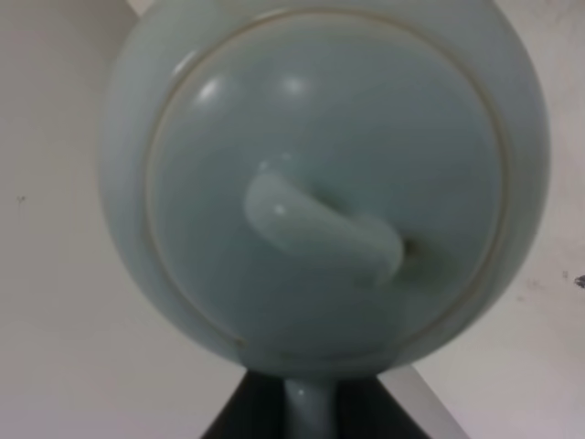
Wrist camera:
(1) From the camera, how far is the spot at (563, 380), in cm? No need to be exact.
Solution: 34 cm
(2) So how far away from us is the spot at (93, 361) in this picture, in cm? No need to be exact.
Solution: 39 cm
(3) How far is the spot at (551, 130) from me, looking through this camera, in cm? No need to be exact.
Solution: 20 cm
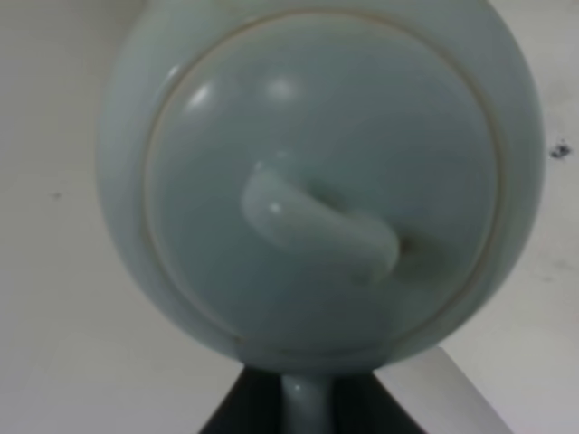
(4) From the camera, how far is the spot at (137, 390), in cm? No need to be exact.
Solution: 40 cm
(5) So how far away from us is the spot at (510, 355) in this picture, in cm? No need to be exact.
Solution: 39 cm
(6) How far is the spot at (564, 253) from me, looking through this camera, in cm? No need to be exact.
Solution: 27 cm
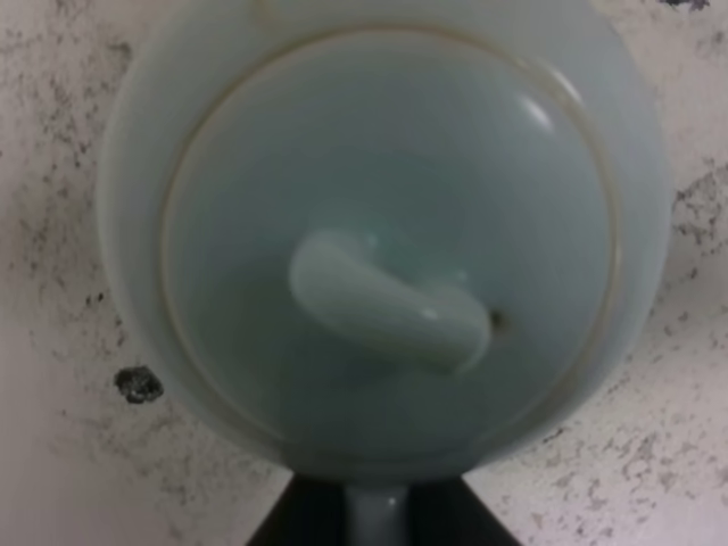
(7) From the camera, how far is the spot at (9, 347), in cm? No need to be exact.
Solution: 16 cm
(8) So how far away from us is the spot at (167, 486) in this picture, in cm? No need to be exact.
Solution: 16 cm
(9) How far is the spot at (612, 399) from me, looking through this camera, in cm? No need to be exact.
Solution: 15 cm
